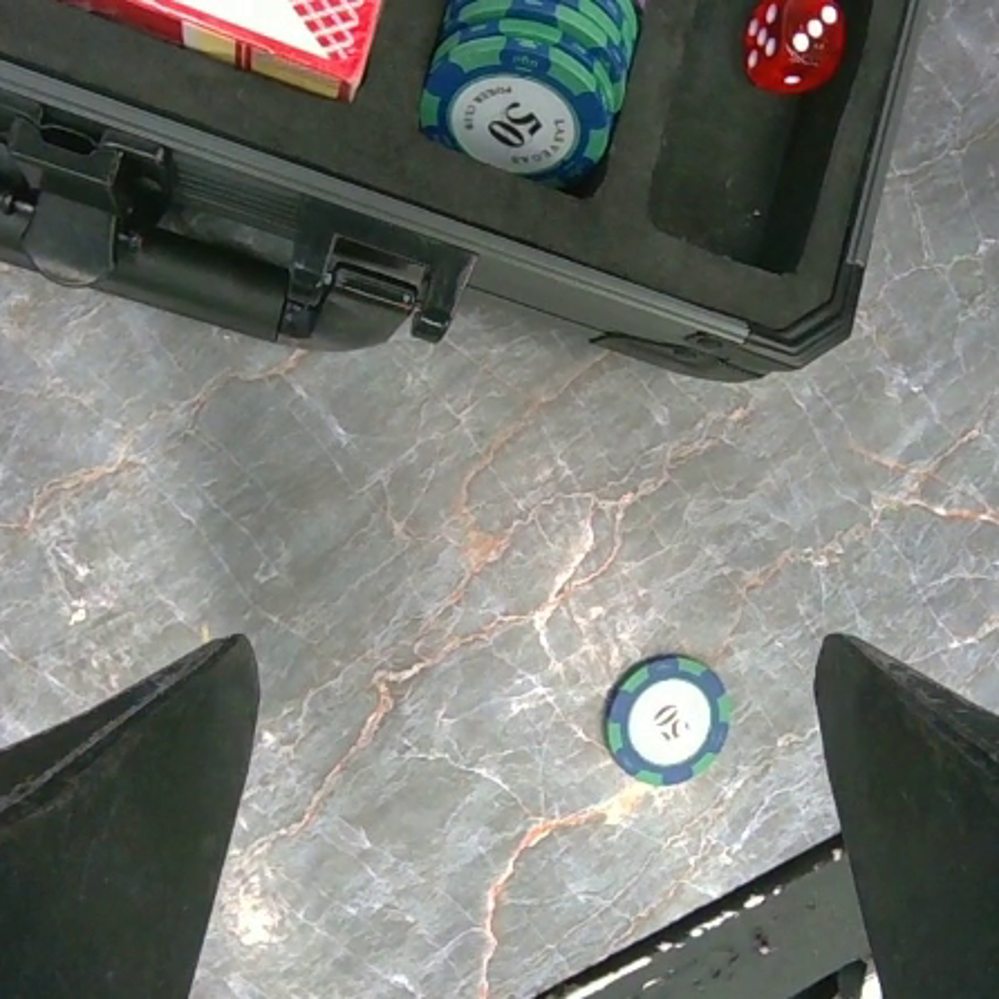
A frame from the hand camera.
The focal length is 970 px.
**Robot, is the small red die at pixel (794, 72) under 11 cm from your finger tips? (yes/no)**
no

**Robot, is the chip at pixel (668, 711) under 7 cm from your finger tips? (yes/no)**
no

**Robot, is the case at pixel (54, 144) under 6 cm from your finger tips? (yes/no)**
no

